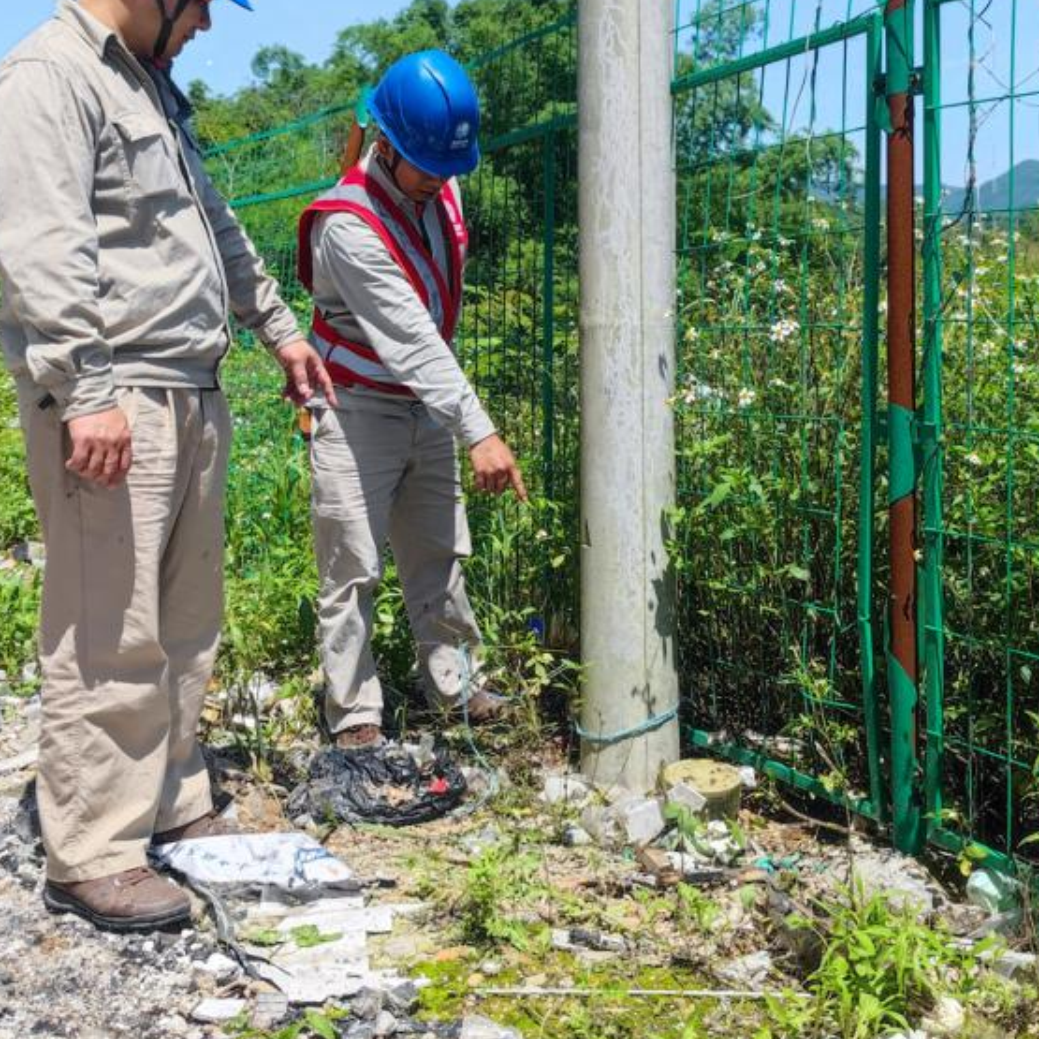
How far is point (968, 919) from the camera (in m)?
3.098
